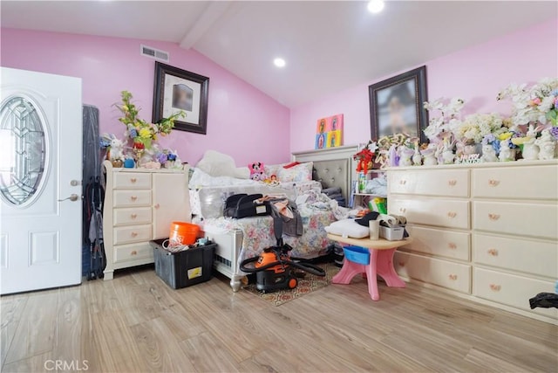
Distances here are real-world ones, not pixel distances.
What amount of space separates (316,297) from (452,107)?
2.20 m

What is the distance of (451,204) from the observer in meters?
2.17

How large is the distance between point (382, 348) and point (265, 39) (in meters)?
3.19

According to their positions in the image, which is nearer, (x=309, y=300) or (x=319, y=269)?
(x=309, y=300)

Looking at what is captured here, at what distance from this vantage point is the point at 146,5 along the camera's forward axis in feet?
8.20

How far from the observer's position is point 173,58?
11.1 feet

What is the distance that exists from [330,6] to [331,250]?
2.52 metres

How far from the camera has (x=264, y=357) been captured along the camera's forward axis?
4.50ft

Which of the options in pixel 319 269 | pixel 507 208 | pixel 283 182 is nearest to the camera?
pixel 507 208

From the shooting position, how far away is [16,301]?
2.00m

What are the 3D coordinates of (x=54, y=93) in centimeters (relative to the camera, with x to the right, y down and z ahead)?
(-196, -81, 227)

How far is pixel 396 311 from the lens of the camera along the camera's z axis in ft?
6.16

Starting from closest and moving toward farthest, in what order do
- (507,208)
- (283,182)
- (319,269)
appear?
(507,208) → (319,269) → (283,182)

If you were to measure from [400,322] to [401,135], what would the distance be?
6.62ft

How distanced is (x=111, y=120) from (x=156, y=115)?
1.61ft

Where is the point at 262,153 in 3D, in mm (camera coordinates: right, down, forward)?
(-265, -543, 4277)

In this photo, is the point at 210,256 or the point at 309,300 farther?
the point at 210,256

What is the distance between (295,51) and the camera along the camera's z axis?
320cm

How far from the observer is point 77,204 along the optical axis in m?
2.35

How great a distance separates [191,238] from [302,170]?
1.89 m

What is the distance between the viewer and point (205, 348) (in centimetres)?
145

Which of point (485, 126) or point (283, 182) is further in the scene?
point (283, 182)

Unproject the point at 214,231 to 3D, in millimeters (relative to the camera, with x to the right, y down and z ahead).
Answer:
(-628, 439, 2523)
